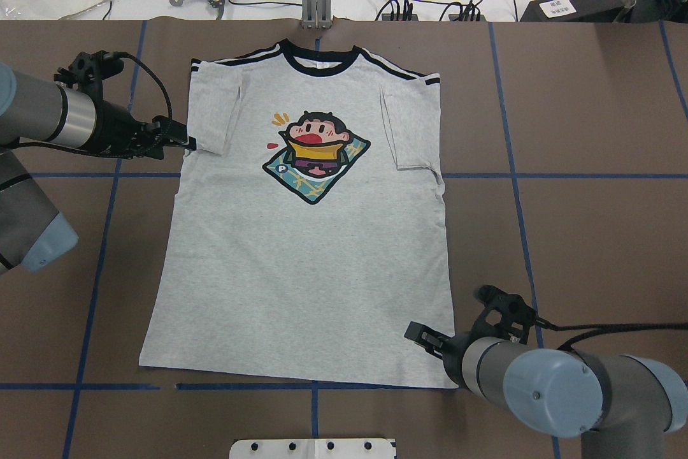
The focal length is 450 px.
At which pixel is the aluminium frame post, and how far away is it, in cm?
(316, 13), 98.7 cm
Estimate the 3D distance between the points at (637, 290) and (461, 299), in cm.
32.7
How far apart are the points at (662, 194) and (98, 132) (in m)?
1.03
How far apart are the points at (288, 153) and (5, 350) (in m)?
0.62
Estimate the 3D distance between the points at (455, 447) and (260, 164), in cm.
62.4
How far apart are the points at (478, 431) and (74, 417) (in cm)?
66.7
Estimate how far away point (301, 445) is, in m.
0.71
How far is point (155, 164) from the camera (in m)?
0.90
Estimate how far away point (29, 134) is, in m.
0.54
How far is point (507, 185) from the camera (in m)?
0.90
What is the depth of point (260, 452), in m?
0.71
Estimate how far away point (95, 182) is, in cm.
89.2
